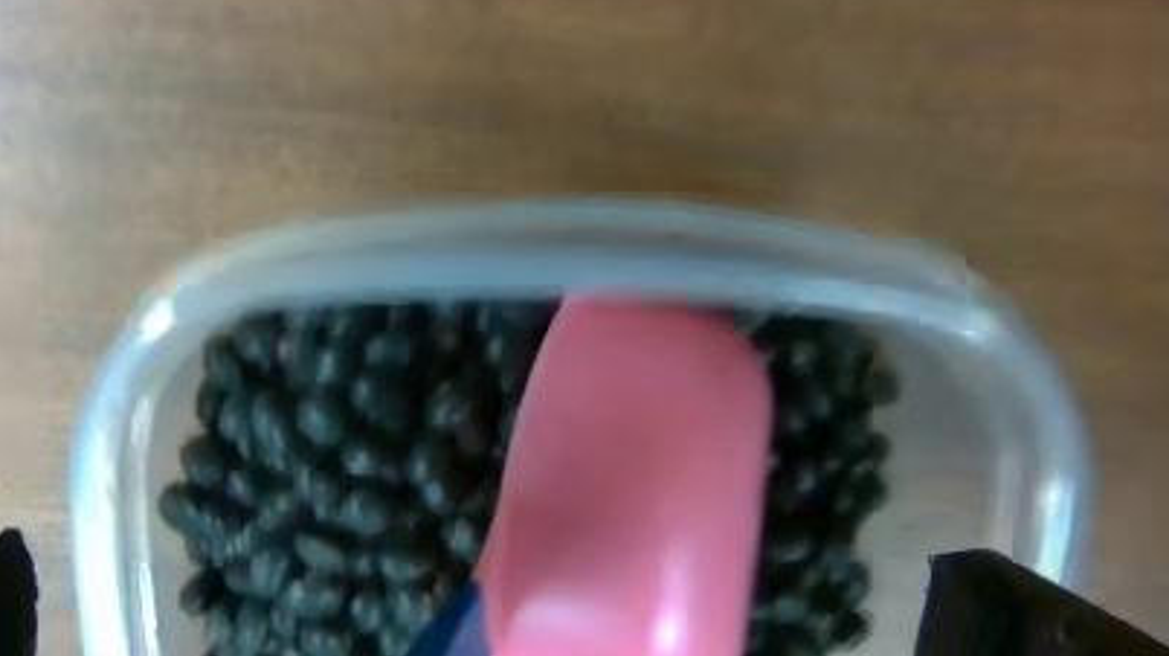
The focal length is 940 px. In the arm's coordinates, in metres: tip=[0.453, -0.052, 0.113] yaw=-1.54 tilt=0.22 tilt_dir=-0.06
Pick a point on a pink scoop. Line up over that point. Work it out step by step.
Pink scoop: at (625, 512)
Going straight down, the gripper lands at: (486, 385)
Error right in the picture ≈ 0.021 m
Error up in the picture ≈ -0.017 m
Picture right, in the arm's axes = (cos(yaw), sin(yaw)) = (cos(-1.54), sin(-1.54)) = (0.031, -1.000)
Picture up, in the arm's axes = (-sin(yaw), cos(yaw)) = (1.000, 0.031)
Move = error right × picture right + error up × picture up = 0.021 × (0.031, -1.000) + (-0.017) × (1.000, 0.031) = (-0.016, -0.022) m
Goal = tip + move = (0.453, -0.052) + (-0.016, -0.022) = (0.437, -0.074) m
Distance to move = √((-0.016)² + (-0.022)²) = 0.027 m
Lined up before the move (within 0.02 m)? 0.027 ≥ 0.02, so no
